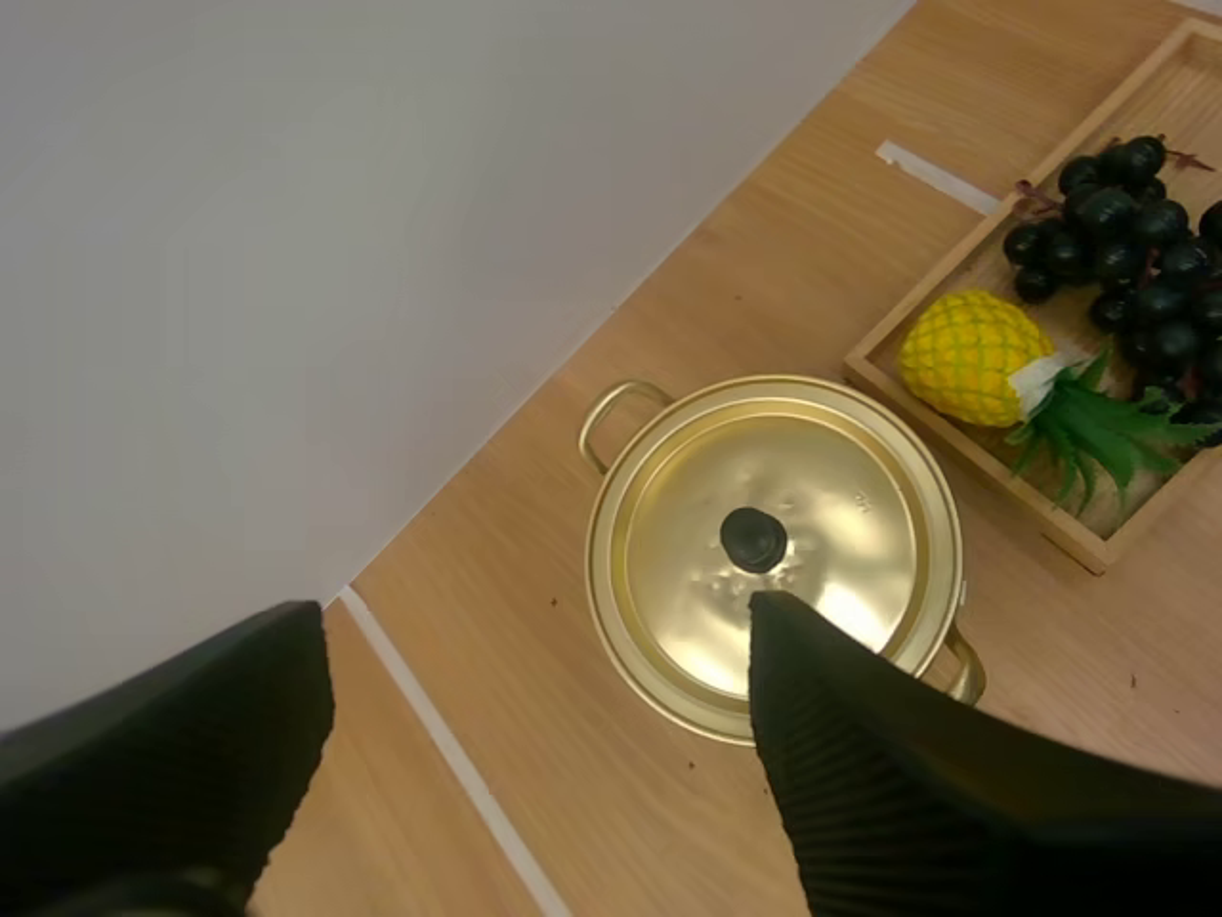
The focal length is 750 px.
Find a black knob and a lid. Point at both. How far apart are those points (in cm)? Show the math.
Black knob: pixel (753, 535), depth ≈ 31.7 cm
Lid: pixel (770, 482), depth ≈ 34.9 cm
Difference across the image ≈ 2.6 cm
Depth difference = 34.9 − 31.7 = 3.2 cm
Distance = √(difference across the image² + depth difference²) = √(2.6² + 3.2²) = 4.1 cm
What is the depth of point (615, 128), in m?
0.394
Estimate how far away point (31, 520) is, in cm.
32.2
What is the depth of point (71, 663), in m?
0.391
